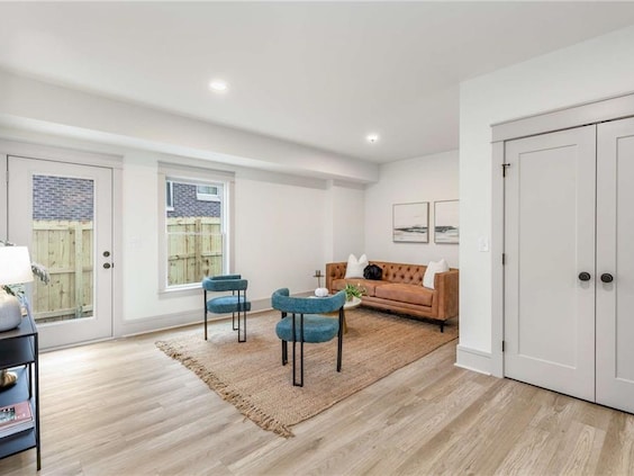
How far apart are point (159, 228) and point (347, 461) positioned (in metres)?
3.68

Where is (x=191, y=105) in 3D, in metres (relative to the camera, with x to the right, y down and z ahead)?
(-1.35, -1.43, 3.55)

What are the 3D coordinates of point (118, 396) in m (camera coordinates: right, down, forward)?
(-1.57, 1.25, 2.61)

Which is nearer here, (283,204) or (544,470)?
(544,470)

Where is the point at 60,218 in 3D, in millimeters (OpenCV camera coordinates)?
(-2887, -215, 3697)

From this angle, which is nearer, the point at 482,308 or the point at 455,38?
the point at 455,38

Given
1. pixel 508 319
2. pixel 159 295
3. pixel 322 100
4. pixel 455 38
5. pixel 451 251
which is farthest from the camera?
pixel 451 251

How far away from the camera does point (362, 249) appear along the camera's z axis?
22.5ft

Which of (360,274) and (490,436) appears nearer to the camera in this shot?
(490,436)

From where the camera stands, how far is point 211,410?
2.42m

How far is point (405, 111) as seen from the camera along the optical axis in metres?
3.81

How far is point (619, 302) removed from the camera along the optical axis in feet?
7.75

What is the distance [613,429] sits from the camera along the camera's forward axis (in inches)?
85.0

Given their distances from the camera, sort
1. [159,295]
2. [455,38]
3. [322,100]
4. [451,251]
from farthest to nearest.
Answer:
[451,251] → [159,295] → [322,100] → [455,38]

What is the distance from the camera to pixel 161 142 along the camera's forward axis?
3.79 m

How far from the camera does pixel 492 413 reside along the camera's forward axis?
2.36 meters

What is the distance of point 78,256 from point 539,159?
189 inches

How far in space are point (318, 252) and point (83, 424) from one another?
4493 millimetres

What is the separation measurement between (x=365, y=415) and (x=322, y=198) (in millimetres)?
4463

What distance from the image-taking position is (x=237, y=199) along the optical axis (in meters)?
5.13

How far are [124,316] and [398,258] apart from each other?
4.55m

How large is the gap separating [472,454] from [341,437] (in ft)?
2.53

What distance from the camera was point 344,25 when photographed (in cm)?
221
